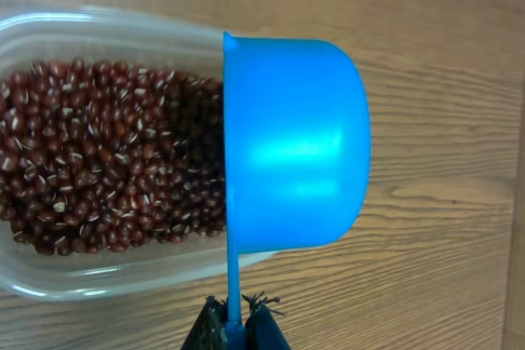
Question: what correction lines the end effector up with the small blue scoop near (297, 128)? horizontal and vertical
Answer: 0.015 meters right and 0.046 meters up, then it's aligned.

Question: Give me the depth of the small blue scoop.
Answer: 0.100 meters from the camera.

